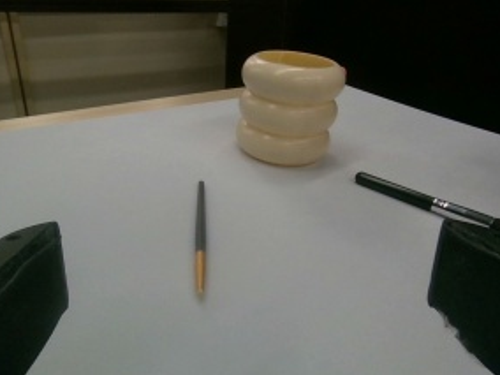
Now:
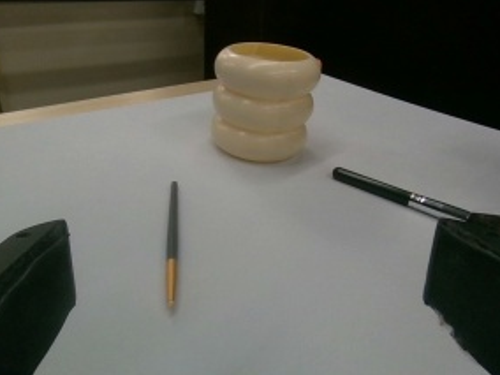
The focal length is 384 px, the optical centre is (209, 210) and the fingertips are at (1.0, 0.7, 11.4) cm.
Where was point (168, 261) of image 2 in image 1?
[197, 254]
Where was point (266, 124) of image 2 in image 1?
[291, 128]
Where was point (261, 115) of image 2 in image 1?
[286, 119]
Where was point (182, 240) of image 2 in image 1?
[209, 236]
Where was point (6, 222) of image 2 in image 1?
[30, 217]
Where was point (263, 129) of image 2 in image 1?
[288, 133]
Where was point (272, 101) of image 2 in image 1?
[297, 106]
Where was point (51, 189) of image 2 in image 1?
[79, 185]
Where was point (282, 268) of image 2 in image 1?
[306, 265]
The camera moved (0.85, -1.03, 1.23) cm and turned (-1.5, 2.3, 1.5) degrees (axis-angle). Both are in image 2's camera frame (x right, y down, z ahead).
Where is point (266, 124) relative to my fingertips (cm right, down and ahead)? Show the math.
Match in image 1: (291, 128)
Lens distortion: small
Corrected for the turn = (291, 128) rotated by (1.5, -2.3, -1.5) degrees = (273, 116)
Shift in y = 116 - 124 = -8 px, too small to triangulate
Estimated depth ~ 36.0 cm
Right of the camera = (x - centre x) * depth / focal length = (266 - 209) * 36.0 / 384 = 5.3 cm
Down from the camera = (y - centre y) * depth / focal length = (124 - 210) * 36.0 / 384 = -8.1 cm
Offset = (right, down, depth) - fingertips = (5.3, -8.1, 36.0) - (1.0, 0.7, 11.4) = (4.3, -8.8, 24.6) cm
Between the fingers? no
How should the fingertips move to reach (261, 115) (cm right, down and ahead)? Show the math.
Match in image 1: (286, 119)
Lens distortion: small
Corrected for the turn = (286, 119) rotated by (1.5, -2.3, -1.5) degrees = (268, 107)
Shift in y = 107 - 115 = -8 px, too small to triangulate
Estimated depth ~ 35.6 cm
Right of the camera = (x - centre x) * depth / focal length = (261 - 209) * 35.6 / 384 = 4.8 cm
Down from the camera = (y - centre y) * depth / focal length = (115 - 210) * 35.6 / 384 = -8.8 cm
Offset = (right, down, depth) - fingertips = (4.8, -8.8, 35.6) - (1.0, 0.7, 11.4) = (3.8, -9.5, 24.2) cm
Between the fingers? no
